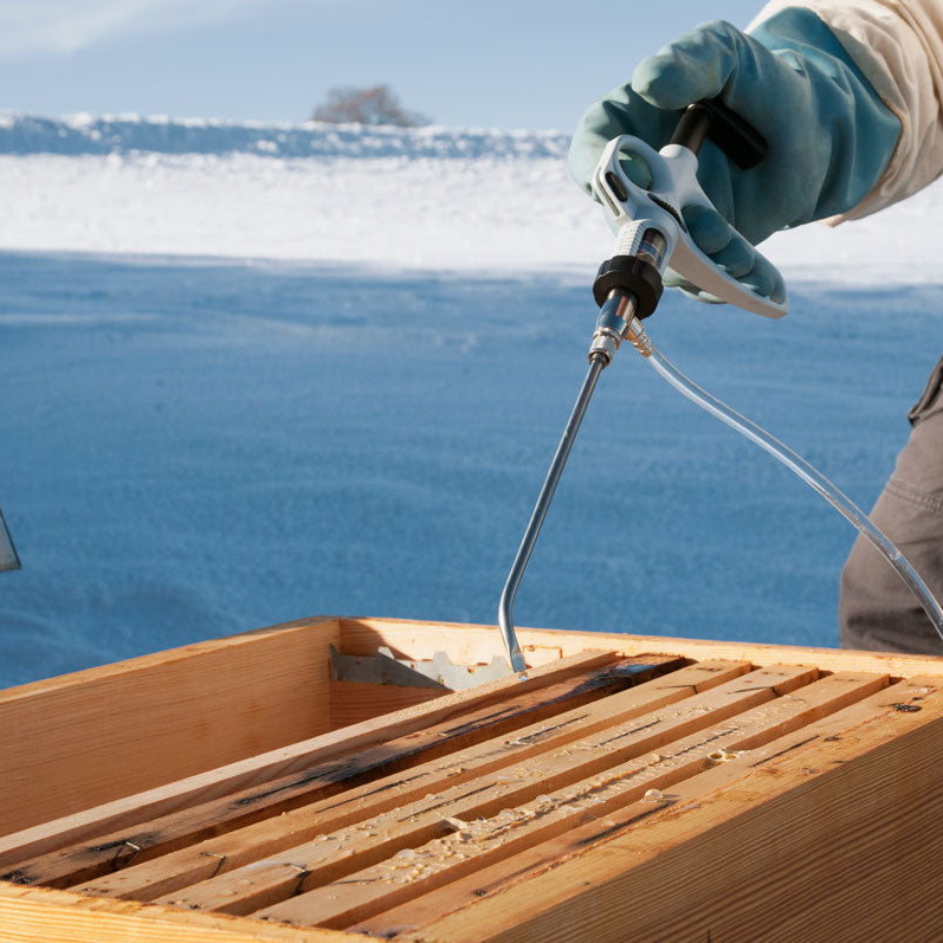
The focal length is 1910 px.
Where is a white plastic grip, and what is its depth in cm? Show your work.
Pixel: (670, 214)
Edges: (608, 143), (764, 317)
Size in the image = √((764 - 608)² + (317 - 143)²) = 234 px
Physical size ≈ 11.5 cm
Distance = focal length · physical size / size in the image = 1910 · 11.5 / 234 = 93.9 cm
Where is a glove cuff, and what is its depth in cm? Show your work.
Pixel: (837, 107)
Edges: (794, 7), (871, 191)
Size in the image = √((871 - 794)² + (191 - 7)²) = 199 px
Physical size ≈ 11.9 cm
Distance = focal length · physical size / size in the image = 1910 · 11.9 / 199 = 114.2 cm
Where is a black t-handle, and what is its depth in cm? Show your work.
Pixel: (719, 133)
Edges: (682, 115), (766, 153)
Size in the image = √((766 - 682)² + (153 - 115)²) = 92 px
Physical size ≈ 5.0 cm
Distance = focal length · physical size / size in the image = 1910 · 5.0 / 92 = 103.8 cm
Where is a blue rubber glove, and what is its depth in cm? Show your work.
Pixel: (775, 104)
Edges: (576, 129), (897, 135)
Size in the image = √((897 - 576)² + (135 - 129)²) = 321 px
Physical size ≈ 18.1 cm
Distance = focal length · physical size / size in the image = 1910 · 18.1 / 321 = 107.7 cm
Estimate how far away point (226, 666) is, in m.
1.001
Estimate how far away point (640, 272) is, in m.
0.873
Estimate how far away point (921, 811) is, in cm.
81.0
